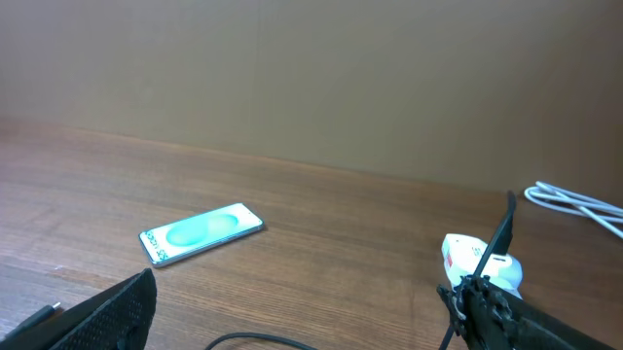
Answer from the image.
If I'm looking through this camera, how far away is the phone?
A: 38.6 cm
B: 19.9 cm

A

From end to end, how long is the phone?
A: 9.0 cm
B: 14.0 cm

B

